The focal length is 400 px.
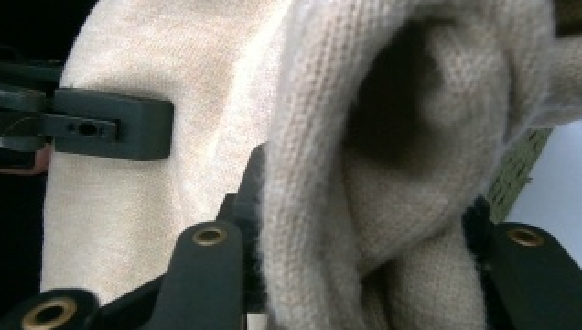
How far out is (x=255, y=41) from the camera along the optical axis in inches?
5.30

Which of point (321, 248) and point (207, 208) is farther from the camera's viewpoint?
point (207, 208)

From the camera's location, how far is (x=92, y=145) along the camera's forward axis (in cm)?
15.6

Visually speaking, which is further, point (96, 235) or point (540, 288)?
point (96, 235)

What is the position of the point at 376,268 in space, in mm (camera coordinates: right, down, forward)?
(15, 18, 68)

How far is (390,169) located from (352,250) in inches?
0.57

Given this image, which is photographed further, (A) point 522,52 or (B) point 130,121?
(B) point 130,121

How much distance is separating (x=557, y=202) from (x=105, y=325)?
29.7 cm

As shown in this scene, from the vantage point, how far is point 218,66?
0.14 m

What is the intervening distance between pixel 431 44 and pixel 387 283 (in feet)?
0.13

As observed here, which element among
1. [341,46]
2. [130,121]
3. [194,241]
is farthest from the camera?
[130,121]

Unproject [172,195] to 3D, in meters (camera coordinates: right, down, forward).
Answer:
(-0.047, 0.012, 0.161)

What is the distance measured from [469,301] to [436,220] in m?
0.01

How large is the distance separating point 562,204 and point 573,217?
1.1 cm

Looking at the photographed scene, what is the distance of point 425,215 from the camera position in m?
0.06

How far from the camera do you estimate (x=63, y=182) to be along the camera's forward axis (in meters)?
0.18

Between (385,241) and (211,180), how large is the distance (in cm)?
9.1

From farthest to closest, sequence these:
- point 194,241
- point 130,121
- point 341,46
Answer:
point 130,121
point 194,241
point 341,46

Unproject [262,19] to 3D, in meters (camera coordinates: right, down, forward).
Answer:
(-0.009, -0.049, 0.133)

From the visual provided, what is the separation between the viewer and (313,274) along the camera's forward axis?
0.06 m

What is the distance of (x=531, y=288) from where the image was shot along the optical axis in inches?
2.38

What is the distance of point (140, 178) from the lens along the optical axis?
0.16 m

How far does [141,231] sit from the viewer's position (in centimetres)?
16.4
